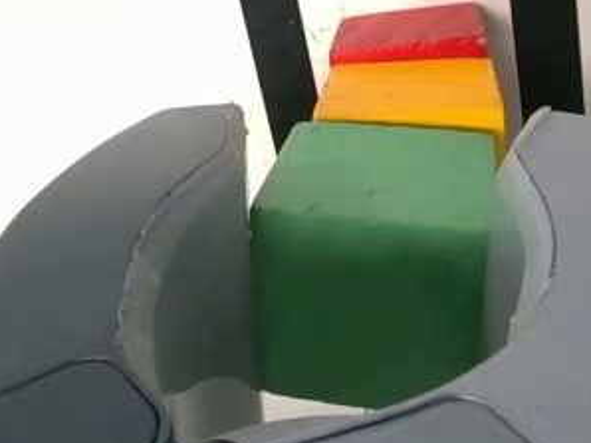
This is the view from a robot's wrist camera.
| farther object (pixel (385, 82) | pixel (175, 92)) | Pixel (175, 92) |
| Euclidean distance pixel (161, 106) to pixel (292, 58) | 4.8 centimetres |
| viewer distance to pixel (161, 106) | 25.9 centimetres |
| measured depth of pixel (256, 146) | 26.1 centimetres |
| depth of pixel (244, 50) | 24.6 centimetres |
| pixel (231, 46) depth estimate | 24.6 centimetres |
